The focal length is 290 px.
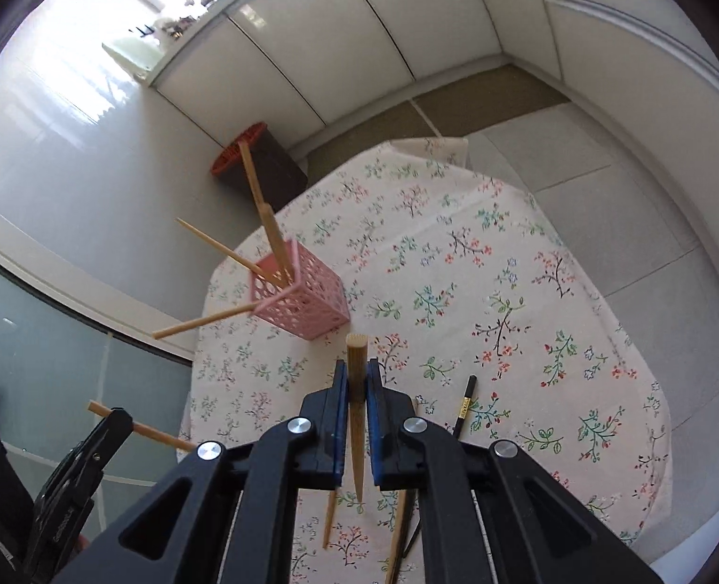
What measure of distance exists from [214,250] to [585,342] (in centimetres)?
95.7

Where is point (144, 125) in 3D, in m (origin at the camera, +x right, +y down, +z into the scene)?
(-0.726, -0.572, 0.657)

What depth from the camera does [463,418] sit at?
0.24 metres

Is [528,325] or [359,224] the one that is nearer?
[528,325]

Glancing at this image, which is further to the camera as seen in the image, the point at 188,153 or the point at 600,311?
the point at 188,153

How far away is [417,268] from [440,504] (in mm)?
304

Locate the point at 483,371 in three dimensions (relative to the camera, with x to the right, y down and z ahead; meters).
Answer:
(0.117, 0.075, 0.251)

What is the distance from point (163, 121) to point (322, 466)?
1186 millimetres

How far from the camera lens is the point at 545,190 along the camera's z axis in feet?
1.84

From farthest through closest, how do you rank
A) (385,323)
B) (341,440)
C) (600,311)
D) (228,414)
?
(228,414), (385,323), (600,311), (341,440)

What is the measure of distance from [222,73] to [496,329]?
1.17 meters

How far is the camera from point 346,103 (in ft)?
3.19

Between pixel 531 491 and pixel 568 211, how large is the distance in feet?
2.20

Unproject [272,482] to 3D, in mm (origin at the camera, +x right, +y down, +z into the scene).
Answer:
(-20, 43, 53)

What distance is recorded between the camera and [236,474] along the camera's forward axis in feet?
0.20

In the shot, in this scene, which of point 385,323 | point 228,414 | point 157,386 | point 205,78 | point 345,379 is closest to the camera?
point 345,379

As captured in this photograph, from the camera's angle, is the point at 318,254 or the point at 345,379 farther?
the point at 318,254

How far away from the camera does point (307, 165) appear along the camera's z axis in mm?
1125

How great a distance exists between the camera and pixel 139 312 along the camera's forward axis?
44.9cm

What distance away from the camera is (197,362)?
0.50 meters

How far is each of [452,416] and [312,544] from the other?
9.03 inches

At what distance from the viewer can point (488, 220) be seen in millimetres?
314

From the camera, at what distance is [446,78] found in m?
0.90
